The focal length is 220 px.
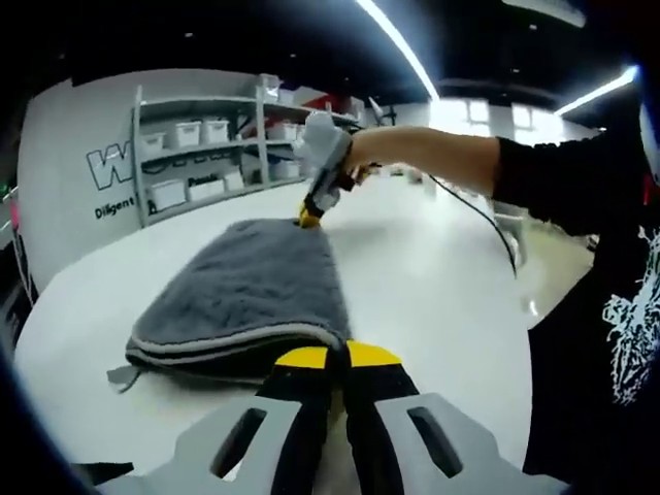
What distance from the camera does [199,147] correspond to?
1687mm

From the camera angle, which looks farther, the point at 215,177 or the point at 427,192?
the point at 215,177

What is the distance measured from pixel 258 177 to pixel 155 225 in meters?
2.585

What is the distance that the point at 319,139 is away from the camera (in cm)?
27.6

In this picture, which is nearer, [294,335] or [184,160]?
[294,335]

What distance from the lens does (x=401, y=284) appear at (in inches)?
8.74

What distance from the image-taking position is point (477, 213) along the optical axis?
0.466 m

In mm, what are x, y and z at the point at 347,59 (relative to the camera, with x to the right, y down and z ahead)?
(224, -3221, 2733)

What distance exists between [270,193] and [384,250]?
0.970 metres

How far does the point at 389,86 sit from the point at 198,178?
14.462 feet

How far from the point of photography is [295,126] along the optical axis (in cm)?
280.6

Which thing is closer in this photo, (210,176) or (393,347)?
(393,347)

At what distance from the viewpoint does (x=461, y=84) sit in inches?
129.08

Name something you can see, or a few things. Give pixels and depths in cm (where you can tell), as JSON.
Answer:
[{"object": "folded grey towel", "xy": [248, 294]}, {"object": "white bench", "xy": [433, 288], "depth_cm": 20.7}]

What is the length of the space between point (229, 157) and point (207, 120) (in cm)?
65.1

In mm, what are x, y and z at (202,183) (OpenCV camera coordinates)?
(-1699, -827, 2388)

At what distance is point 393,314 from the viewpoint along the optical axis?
0.179 m

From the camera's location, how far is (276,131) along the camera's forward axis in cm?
271.3
